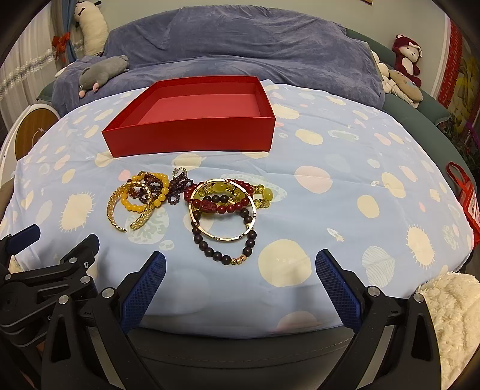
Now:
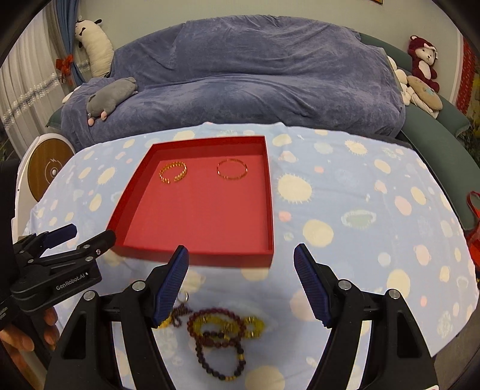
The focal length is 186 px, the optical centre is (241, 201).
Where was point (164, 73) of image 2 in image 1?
[156, 52]
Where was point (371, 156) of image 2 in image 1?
[349, 107]
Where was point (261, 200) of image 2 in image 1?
[256, 115]
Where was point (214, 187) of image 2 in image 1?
[212, 108]
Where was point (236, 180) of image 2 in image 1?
[232, 105]
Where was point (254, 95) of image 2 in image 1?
[242, 71]
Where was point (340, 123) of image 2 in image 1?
hidden
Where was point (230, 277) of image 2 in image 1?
[231, 156]
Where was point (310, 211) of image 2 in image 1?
[299, 124]
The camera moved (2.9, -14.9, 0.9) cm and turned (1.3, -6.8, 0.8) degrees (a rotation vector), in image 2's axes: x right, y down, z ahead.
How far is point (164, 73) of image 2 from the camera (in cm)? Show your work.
Match in image 1: (156, 52)
Lens distortion: too large to triangulate
Depth by eye ≈ 105.2 cm
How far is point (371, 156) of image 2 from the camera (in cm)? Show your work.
Match in image 1: (349, 107)
Lens distortion: too large to triangulate
Depth by eye ≈ 36.3 cm
